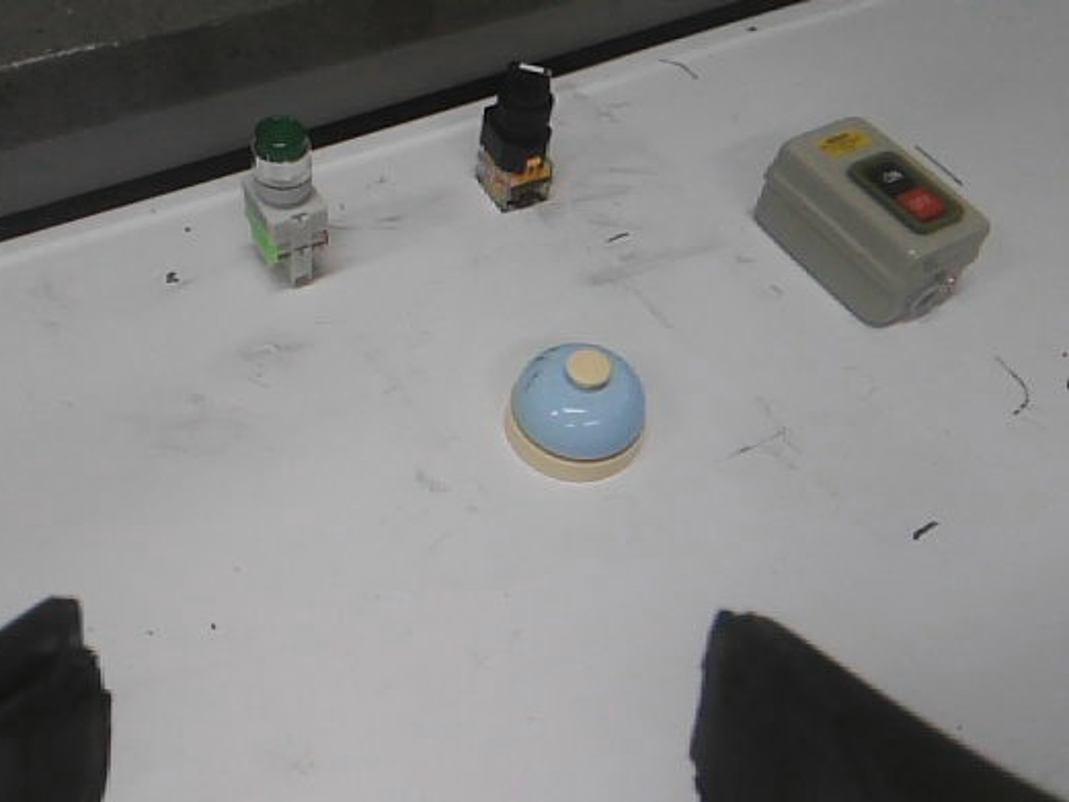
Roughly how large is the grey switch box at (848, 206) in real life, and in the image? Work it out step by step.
True size ~ 10.9 cm
Edges: (779, 149), (950, 290)
Apparent size = sqrt((950 - 779)**2 + (290 - 149)**2) = 222 px
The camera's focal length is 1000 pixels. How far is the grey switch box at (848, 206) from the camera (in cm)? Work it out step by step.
Distance = focal length * true size / apparent size = 1000 * 10.9 / 222 = 49.1 cm
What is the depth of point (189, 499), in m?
0.429
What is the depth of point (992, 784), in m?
0.075
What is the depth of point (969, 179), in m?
0.580
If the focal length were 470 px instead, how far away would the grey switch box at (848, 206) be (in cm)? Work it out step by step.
Distance = focal length * true size / apparent size = 470 * 10.9 / 222 = 23.1 cm
